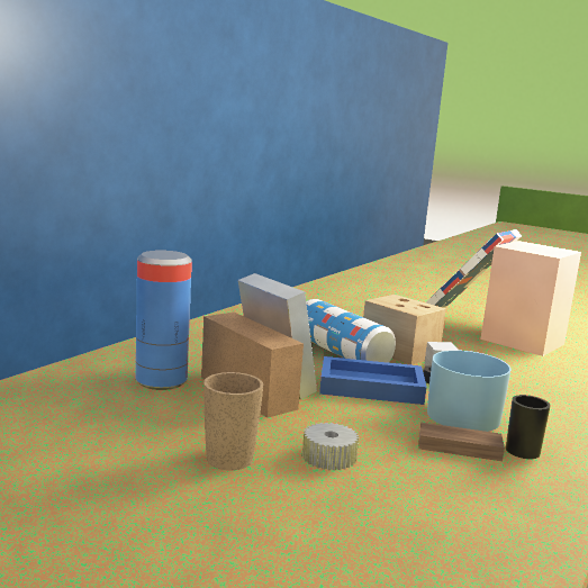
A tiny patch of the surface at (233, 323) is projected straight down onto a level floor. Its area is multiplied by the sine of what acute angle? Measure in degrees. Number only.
89

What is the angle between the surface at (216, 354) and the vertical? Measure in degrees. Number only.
0

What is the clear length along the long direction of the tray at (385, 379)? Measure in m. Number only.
0.092

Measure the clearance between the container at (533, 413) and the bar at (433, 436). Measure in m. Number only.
0.005

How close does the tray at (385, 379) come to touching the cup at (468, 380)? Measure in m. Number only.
0.005

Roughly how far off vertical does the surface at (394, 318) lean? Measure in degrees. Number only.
0

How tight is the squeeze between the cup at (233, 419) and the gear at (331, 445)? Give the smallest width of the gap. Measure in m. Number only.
0.040

